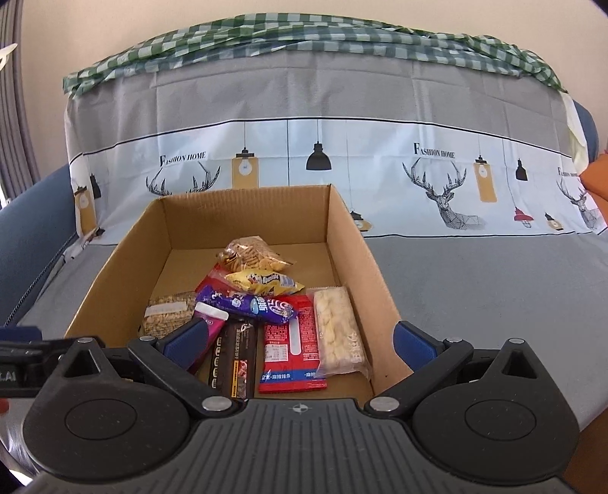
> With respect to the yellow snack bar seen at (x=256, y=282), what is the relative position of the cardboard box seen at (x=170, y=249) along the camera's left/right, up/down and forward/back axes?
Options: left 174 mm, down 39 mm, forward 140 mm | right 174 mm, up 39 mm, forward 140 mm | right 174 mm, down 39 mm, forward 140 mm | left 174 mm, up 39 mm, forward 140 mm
left 174 mm, up 39 mm, forward 140 mm
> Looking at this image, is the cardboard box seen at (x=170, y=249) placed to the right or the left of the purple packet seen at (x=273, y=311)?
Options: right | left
left
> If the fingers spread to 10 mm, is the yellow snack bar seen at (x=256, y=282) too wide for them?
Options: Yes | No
Yes
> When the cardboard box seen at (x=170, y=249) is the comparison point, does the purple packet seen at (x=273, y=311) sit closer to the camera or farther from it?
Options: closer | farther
closer
